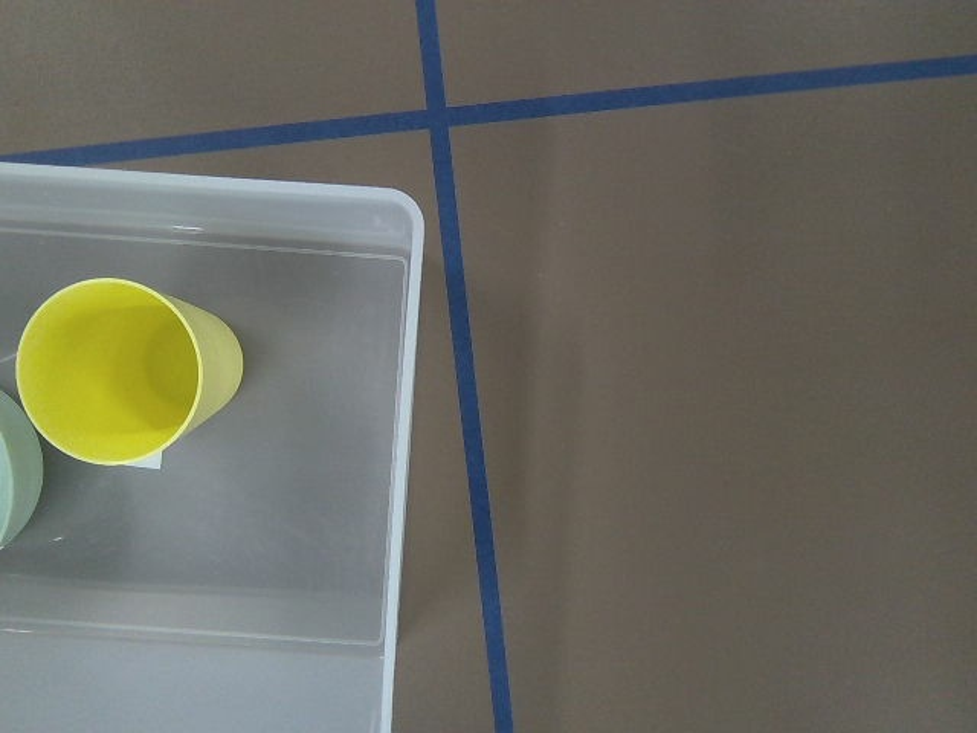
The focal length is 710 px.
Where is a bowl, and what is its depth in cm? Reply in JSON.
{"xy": [14, 474], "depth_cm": 34.1}
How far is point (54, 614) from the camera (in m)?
0.38
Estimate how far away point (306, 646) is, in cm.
37.7
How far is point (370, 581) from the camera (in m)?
0.38
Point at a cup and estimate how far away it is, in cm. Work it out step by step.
Location: (115, 373)
Endpoints: (89, 463), (158, 291)
Size in the image = sqrt((158 - 89)^2 + (463 - 291)^2) = 185 px
Physical size ≈ 8.4 cm
Depth = focal length * physical size / size in the image = 710 * 8.4 / 185 = 32.2 cm
